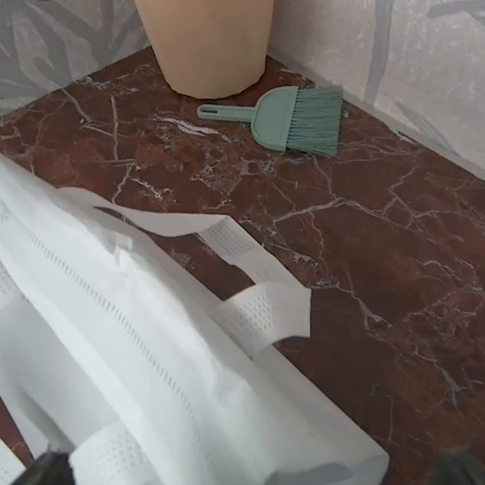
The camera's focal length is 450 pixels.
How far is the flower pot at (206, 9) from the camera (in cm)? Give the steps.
True span ≈ 16.9 cm
Edge pixels: (140, 17), (273, 3)
Apparent span = sqrt((273 - 140)^2 + (17 - 3)^2) = 134 px
Depth = focal length * true span / apparent span = 450 * 16.9 / 134 = 56.8 cm
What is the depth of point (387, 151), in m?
0.56
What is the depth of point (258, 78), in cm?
66.6
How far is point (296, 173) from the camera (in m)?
0.54
